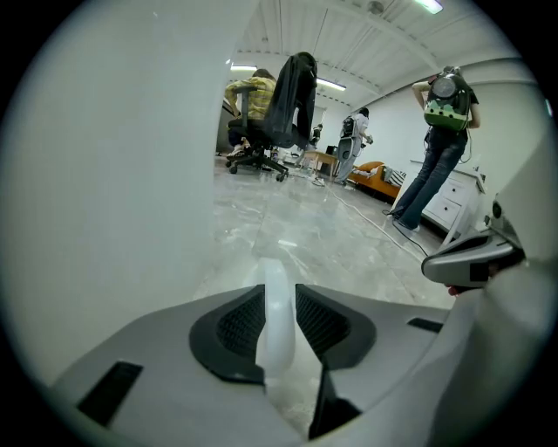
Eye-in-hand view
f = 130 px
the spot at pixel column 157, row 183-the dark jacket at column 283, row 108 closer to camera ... the spot at pixel column 157, row 183
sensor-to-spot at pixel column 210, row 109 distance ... 4.8in
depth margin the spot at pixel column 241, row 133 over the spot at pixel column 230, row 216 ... 24.2in
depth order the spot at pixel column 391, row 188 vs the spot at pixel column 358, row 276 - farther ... the spot at pixel column 391, row 188
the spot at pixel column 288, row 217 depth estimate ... 17.9in
